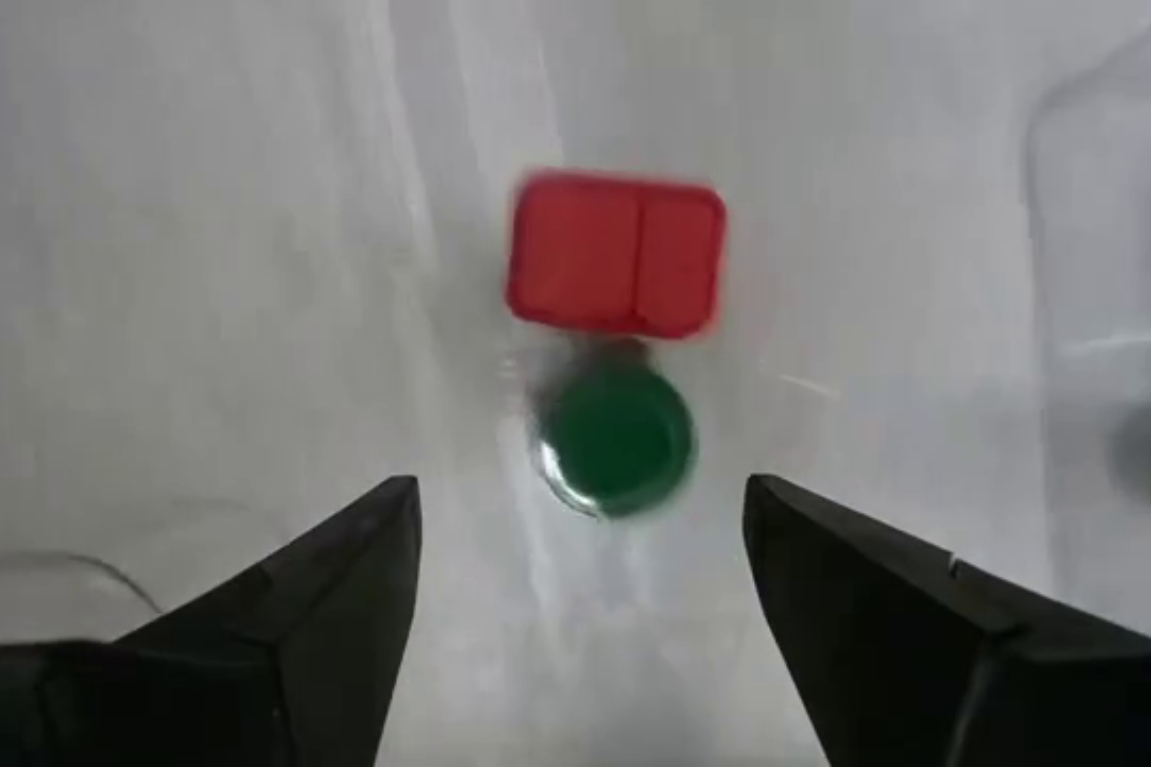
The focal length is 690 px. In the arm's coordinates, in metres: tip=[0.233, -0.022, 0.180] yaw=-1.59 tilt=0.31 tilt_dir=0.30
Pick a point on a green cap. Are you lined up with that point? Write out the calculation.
Green cap: at (617, 435)
Spot straight below the gripper: (588, 432)
Gap right in the image ≈ 0.008 m
Gap up in the image ≈ -0.001 m
Image right, in the arm's axes = (cos(yaw), sin(yaw)) = (cos(-1.59), sin(-1.59)) = (-0.019, -1.000)
Image up, in the arm's axes = (-sin(yaw), cos(yaw)) = (1.000, -0.019)
Move = gap right · image right + gap up · image up = 0.008 · (-0.019, -1.000) + (-0.001) · (1.000, -0.019) = (-0.001, -0.008) m
Target = tip + move = (0.233, -0.022) + (-0.001, -0.008) = (0.232, -0.030) m
Length of the move = √((-0.001)² + (-0.008)²) = 0.008 m
Lined up (within 0.02 m)? 0.008 < 0.02, so yes
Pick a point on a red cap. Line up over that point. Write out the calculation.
Red cap: at (617, 256)
Spot straight below the gripper: (588, 432)
Gap right in the image ≈ 0.008 m
Gap up in the image ≈ 0.051 m
Image right, in the arm's axes = (cos(yaw), sin(yaw)) = (cos(-1.59), sin(-1.59)) = (-0.019, -1.000)
Image up, in the arm's axes = (-sin(yaw), cos(yaw)) = (1.000, -0.019)
Move = gap right · image right + gap up · image up = 0.008 · (-0.019, -1.000) + 0.051 · (1.000, -0.019) = (0.051, -0.009) m
Target = tip + move = (0.233, -0.022) + (0.051, -0.009) = (0.284, -0.031) m
Length of the move = √(0.051² + (-0.009)²) = 0.052 m
Lined up before the move (within 0.02 m)? 0.052 ≥ 0.02, so no
